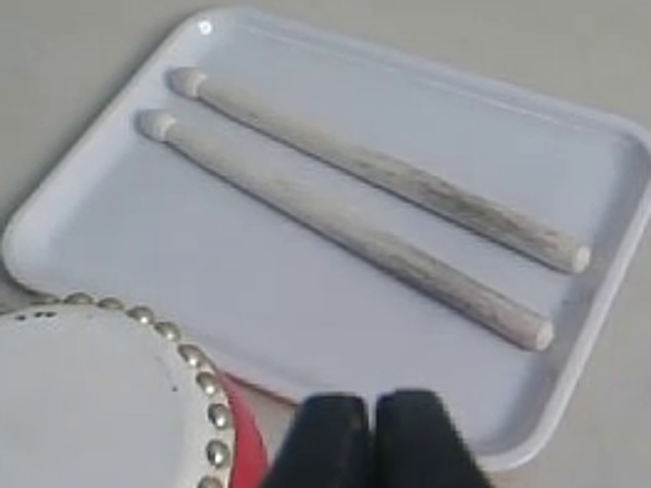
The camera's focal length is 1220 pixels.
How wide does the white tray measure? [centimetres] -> 26.5
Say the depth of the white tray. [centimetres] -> 57.1
